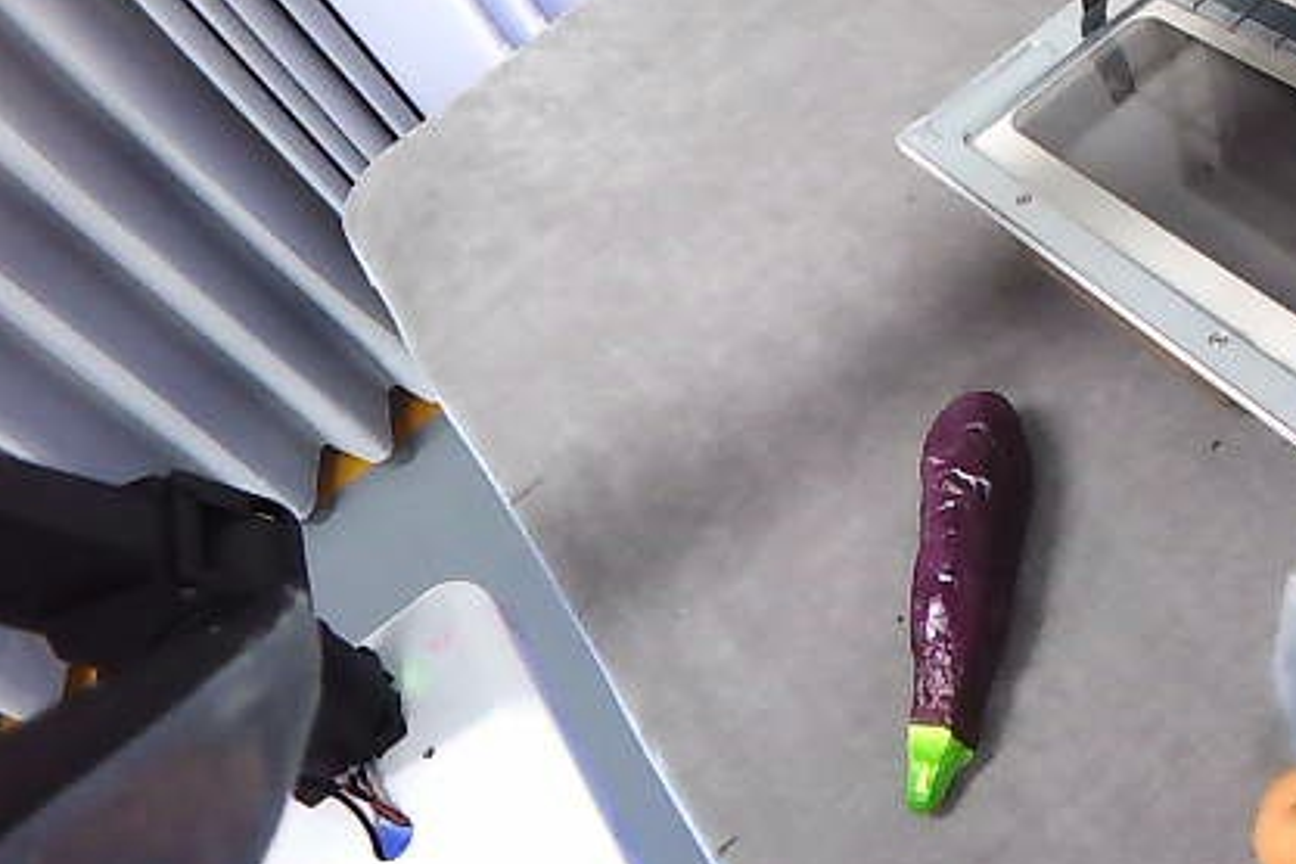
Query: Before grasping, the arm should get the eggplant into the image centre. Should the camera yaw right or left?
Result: right
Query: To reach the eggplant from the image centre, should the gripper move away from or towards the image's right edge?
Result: towards
